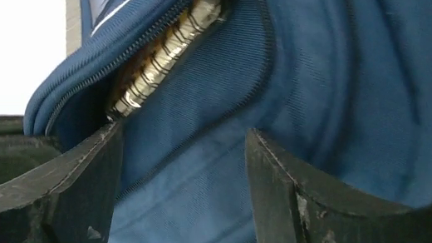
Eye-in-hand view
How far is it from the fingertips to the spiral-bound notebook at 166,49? 1.7 in
